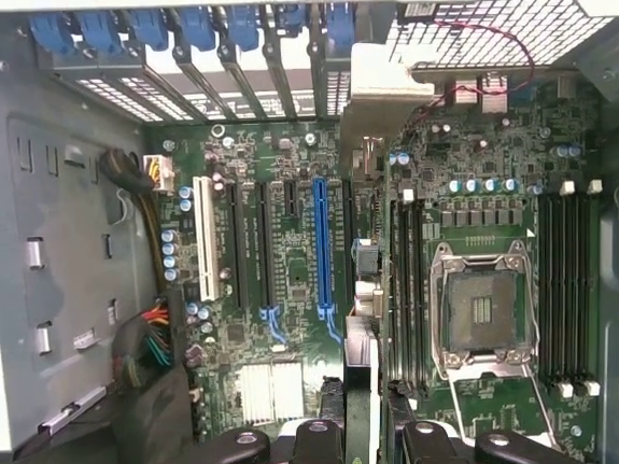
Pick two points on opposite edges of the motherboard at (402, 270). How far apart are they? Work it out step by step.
Physical size ≈ 31.6 cm
Edges: (166, 270), (596, 270)
Apparent size = 596 − 166 = 430 px
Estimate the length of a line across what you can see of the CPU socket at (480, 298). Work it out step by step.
Physical size ≈ 7.9 cm
Edges: (477, 255), (485, 361)
Apparent size = √((485 − 477)² + (361 − 255)²) = 106 px
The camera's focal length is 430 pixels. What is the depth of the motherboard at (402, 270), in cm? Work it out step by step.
Depth = focal length × physical size ÷ apparent size = 430 × 31.6 ÷ 430 = 31.6 cm
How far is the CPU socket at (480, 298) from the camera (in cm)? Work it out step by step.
Depth = focal length × physical size ÷ apparent size = 430 × 7.9 ÷ 106 = 32.0 cm
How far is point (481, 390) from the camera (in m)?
0.32
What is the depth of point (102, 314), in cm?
23.7
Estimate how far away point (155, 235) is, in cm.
29.7
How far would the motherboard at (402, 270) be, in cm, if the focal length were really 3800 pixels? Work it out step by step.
Depth = focal length × physical size ÷ apparent size = 3800 × 31.6 ÷ 430 = 279.3 cm
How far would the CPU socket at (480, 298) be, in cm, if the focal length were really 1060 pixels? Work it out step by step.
Depth = focal length × physical size ÷ apparent size = 1060 × 7.9 ÷ 106 = 79.0 cm
